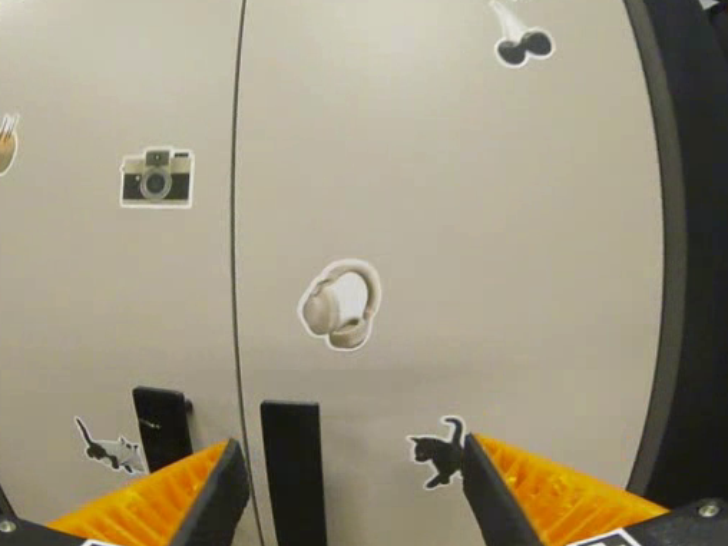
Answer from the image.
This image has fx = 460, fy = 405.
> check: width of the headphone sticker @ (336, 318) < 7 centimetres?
Yes.
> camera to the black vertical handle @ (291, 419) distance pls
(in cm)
22.6 centimetres.
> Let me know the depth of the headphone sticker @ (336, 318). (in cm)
25.0 centimetres.
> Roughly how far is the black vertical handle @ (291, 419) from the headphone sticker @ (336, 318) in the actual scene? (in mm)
68 millimetres.
